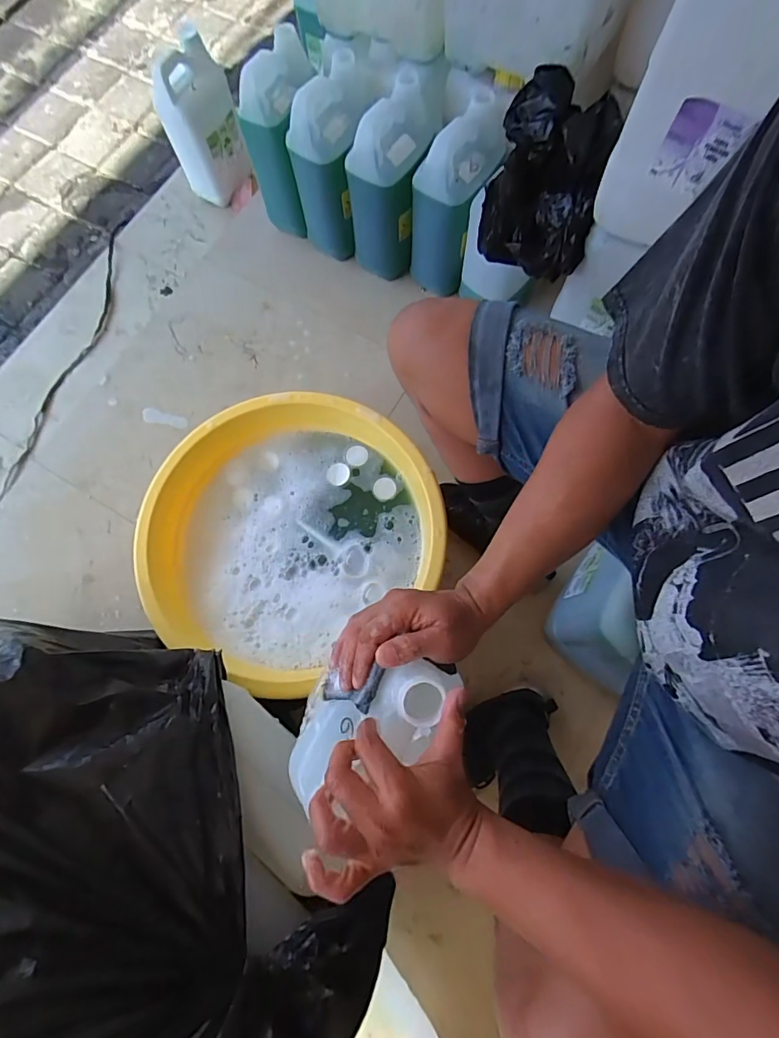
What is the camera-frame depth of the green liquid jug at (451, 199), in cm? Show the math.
Edges: (486, 87), (418, 285)
Real size across the line of sight ≈ 41.9 cm
Size in the image = √((486 - 418)² + (285 - 87)²) = 209 px
Focal length ≈ 470 px
Depth = focal length · real size / size in the image = 470 · 41.9 / 209 = 94.2 cm
